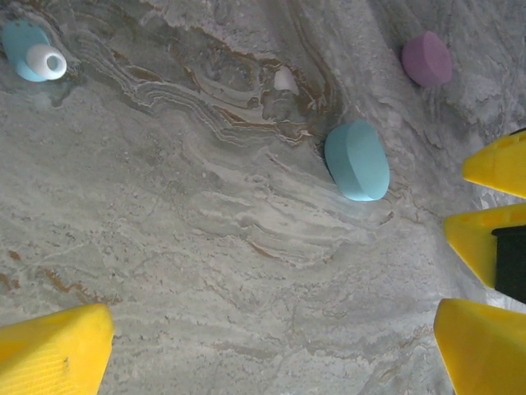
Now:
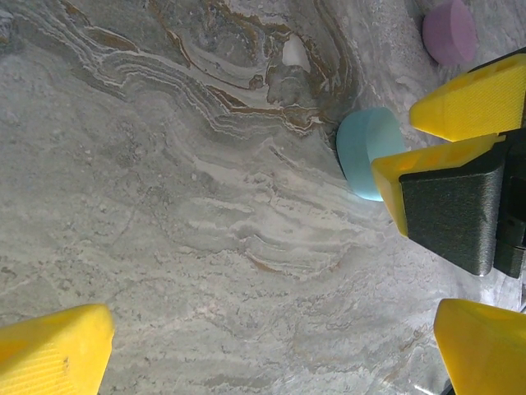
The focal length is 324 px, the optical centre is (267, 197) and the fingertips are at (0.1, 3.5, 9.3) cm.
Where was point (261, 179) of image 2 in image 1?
[259, 180]
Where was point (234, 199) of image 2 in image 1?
[237, 194]
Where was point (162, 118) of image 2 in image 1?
[179, 130]
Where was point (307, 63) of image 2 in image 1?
[296, 88]
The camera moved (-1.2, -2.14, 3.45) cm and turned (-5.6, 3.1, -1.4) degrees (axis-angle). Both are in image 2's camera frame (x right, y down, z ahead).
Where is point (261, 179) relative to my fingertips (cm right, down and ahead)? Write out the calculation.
Match in image 1: (259, 180)
Lens distortion: small
Corrected for the turn = (259, 180) rotated by (5.6, -3.1, 1.4) degrees = (242, 147)
Parallax in y = 147 - 179 = -32 px
Pixels from centre = 147 - 197 = -50 px
Depth = (focal length × move down - pixels from centre × move ahead) / parallax = (324 × (-2.14) - (-50) × 3.45) / (-32) = (-693.36 - (-172.5)) / (-32) = -520.86 / (-32) = 16.3 cm
Right of the camera = (x - centre x) × depth / focal length = (261 - 267) × 16.3 / 324 = -0.3 cm
Down from the camera = (y - centre y) × depth / focal length = (179 - 197) × 16.3 / 324 = -0.9 cm
Offset = (right, down, depth) - fingertips = (-0.3, -0.9, 16.3) - (0.1, 3.5, 9.3) = (-0.4, -4.4, 7.0) cm
Between the fingers? no
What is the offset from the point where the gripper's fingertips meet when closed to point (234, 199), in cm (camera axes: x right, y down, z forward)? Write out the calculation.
Match in image 1: (237, 194)
Lens distortion: small
Corrected for the turn = (237, 194) rotated by (5.6, -3.1, 1.4) degrees = (219, 161)
Parallax in y = 161 - 199 = -38 px
Pixels from centre = 161 - 197 = -36 px
Depth = (focal length × move down - pixels from centre × move ahead) / parallax = (324 × (-2.14) - (-36) × 3.45) / (-38) = (-693.36 - (-124.2)) / (-38) = -569.16 / (-38) = 15.0 cm
Right of the camera = (x - centre x) × depth / focal length = (234 - 267) × 15.0 / 324 = -1.5 cm
Down from the camera = (y - centre y) × depth / focal length = (199 - 197) × 15.0 / 324 = 0.1 cm
Offset = (right, down, depth) - fingertips = (-1.5, 0.1, 15.0) - (0.1, 3.5, 9.3) = (-1.6, -3.4, 5.7) cm
Between the fingers? no
